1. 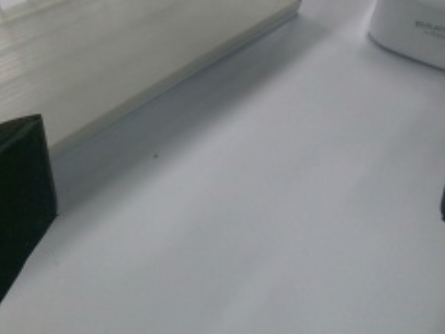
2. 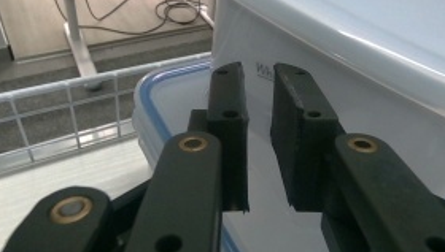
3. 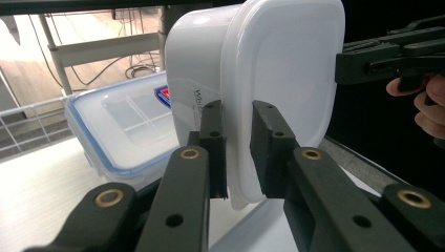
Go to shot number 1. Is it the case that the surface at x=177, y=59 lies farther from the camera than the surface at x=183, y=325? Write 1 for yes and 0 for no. 1
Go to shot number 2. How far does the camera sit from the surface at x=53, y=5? Looking through the camera, the surface at x=53, y=5 is about 1812 mm away.
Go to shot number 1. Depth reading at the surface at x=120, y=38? Relative to the camera, the surface at x=120, y=38 sits at a depth of 329 mm.
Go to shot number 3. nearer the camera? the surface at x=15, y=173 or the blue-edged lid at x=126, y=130 Of the blue-edged lid at x=126, y=130 and the surface at x=15, y=173, the one nearer the lens is the blue-edged lid at x=126, y=130.
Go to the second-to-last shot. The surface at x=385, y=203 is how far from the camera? The surface at x=385, y=203 has a depth from the camera of 58 mm.
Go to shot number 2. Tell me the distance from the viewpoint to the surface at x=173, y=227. The distance between the lens and the surface at x=173, y=227 is 55 mm.
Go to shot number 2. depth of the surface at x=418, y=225 The depth of the surface at x=418, y=225 is 54 mm.
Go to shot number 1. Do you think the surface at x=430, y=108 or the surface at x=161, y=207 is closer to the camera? In the comparison between the surface at x=430, y=108 and the surface at x=161, y=207, the closer to the camera is the surface at x=161, y=207.
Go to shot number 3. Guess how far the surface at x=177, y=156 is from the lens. The distance between the lens and the surface at x=177, y=156 is 75 mm.
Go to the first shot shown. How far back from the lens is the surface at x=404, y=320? The surface at x=404, y=320 sits 226 mm from the camera.
